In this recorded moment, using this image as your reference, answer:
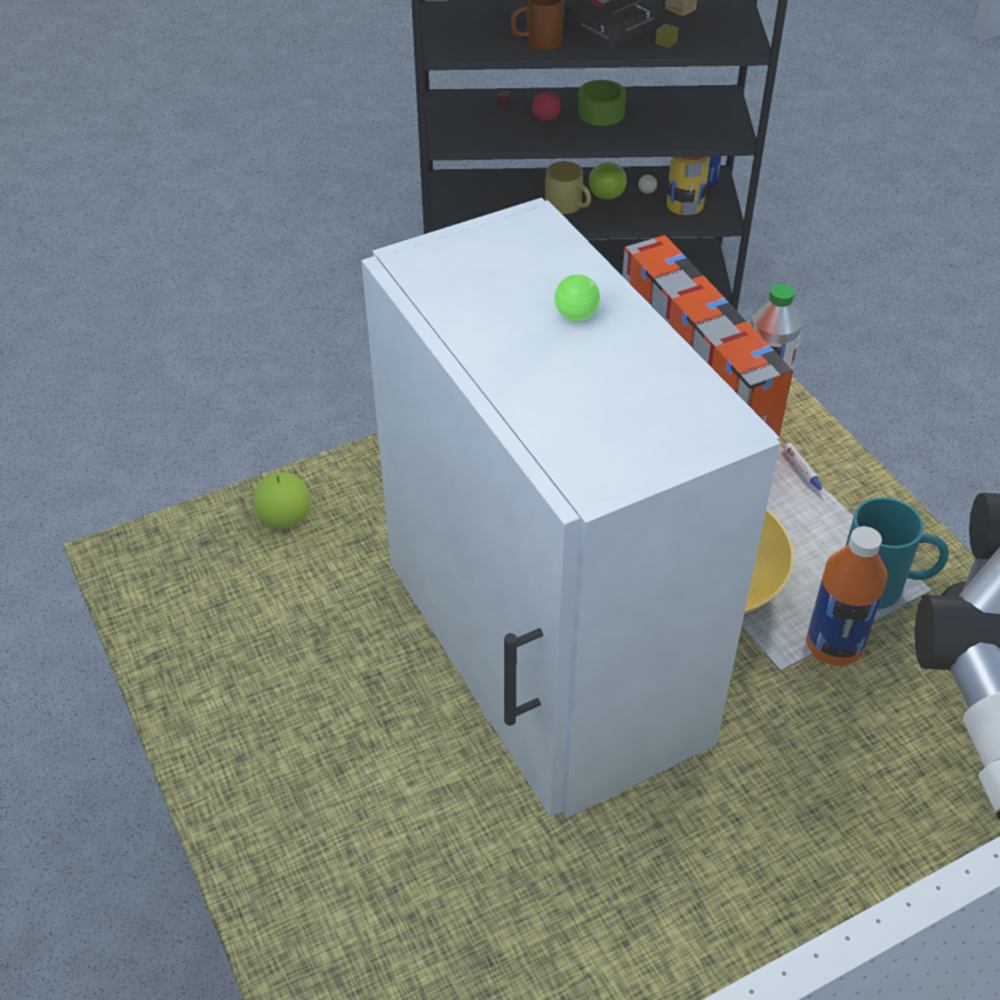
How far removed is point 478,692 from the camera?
1398mm

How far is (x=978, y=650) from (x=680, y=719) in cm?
28.9

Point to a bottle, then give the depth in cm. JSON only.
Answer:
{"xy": [847, 600], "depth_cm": 137.0}

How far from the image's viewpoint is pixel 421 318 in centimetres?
117.2

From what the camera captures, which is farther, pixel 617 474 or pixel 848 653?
pixel 848 653

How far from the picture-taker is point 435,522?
1.32m

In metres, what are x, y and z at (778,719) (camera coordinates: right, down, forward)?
(0.294, 0.232, 1.404)

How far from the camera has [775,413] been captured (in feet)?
4.95

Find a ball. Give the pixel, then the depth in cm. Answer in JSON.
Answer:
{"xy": [577, 297], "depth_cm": 113.9}

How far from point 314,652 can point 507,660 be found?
38.7 cm

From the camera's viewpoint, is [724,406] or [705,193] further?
[705,193]

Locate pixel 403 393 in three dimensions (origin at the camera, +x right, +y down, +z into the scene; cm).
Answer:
(-9.2, -10.1, 126.1)

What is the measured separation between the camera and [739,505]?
1.09 m

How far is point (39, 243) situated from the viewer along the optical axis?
3.13m

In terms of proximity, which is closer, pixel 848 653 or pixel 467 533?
pixel 467 533

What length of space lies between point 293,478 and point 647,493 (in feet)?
2.13

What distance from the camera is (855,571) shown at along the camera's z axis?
53.28 inches

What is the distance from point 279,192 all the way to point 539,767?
230.0 cm

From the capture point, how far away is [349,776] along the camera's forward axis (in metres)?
1.36
